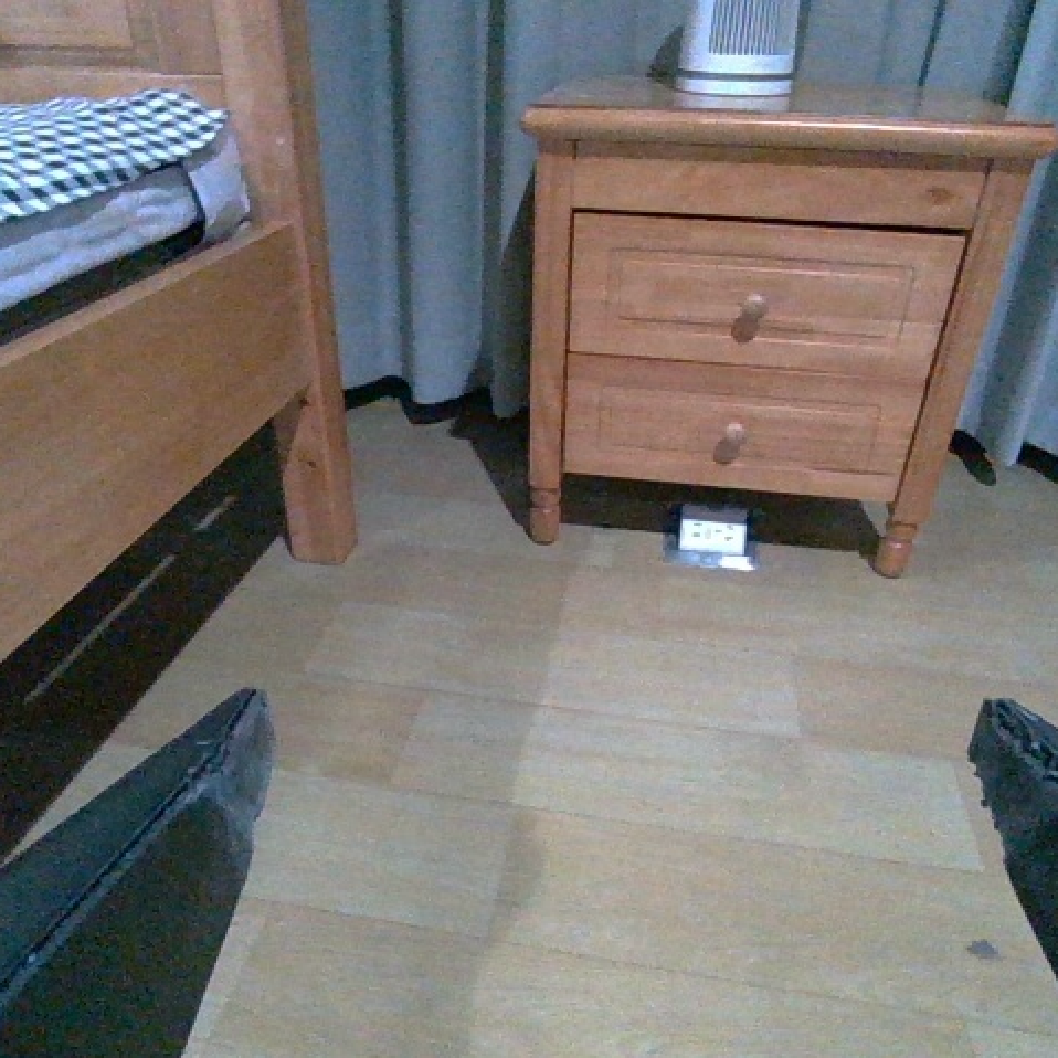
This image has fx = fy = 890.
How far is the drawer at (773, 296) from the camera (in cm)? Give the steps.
Physical size ≈ 37.2 cm
Opposite edges: (572, 283), (947, 309)
Apparent size = √((947 − 572)² + (309 − 283)²) = 376 px
Distance from the camera = focal length × physical size / apparent size = 890 × 37.2 / 376 = 88.1 cm
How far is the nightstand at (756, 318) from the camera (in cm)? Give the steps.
Physical size ≈ 44.4 cm
Opposite edges: (536, 298), (980, 340)
Apparent size = √((980 − 536)² + (340 − 298)²) = 446 px
Distance from the camera = focal length × physical size / apparent size = 890 × 44.4 / 446 = 88.6 cm
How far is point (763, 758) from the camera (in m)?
0.794
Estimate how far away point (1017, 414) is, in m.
1.163
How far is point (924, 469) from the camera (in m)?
0.942
